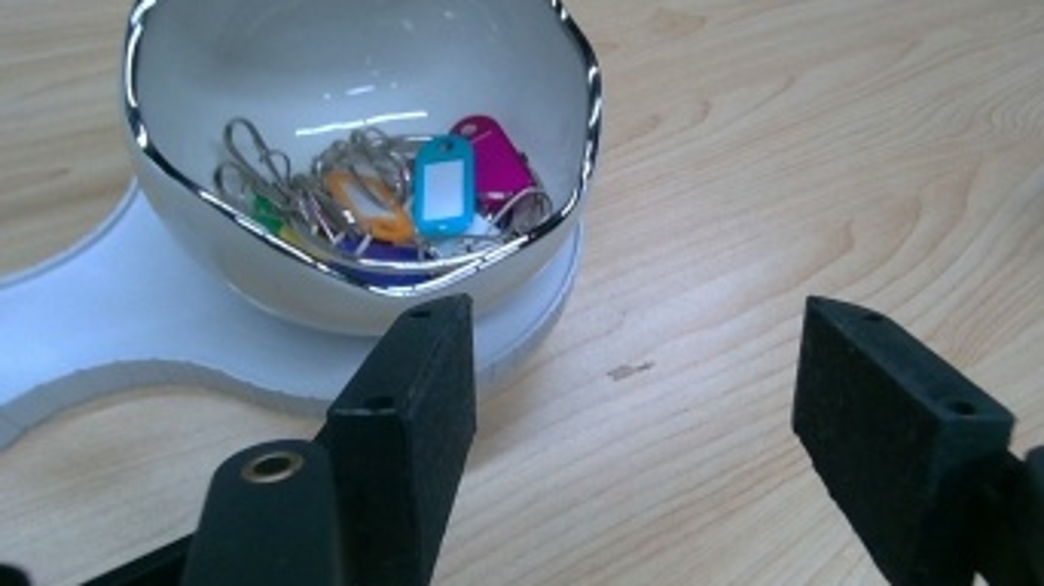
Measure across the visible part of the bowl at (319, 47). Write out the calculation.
True size ≈ 12.3 cm
Edge pixels: (129, 138), (596, 138)
Size in the image = 596 − 129 = 467 px
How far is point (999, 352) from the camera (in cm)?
28.9
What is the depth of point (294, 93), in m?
0.229
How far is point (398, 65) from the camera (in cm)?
24.2
